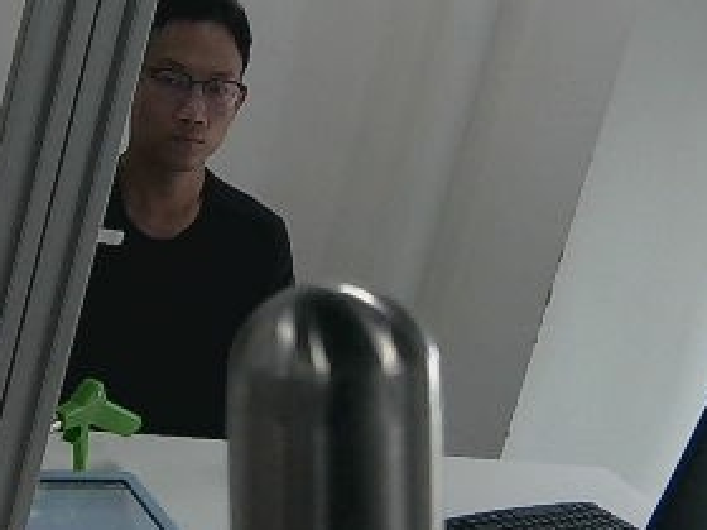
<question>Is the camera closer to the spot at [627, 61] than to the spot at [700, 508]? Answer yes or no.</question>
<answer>No</answer>
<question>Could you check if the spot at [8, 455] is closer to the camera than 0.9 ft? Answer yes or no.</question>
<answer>No</answer>
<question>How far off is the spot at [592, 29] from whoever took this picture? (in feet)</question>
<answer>8.3</answer>
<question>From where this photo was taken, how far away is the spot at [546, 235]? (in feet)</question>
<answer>8.4</answer>
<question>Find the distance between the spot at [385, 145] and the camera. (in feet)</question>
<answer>9.7</answer>
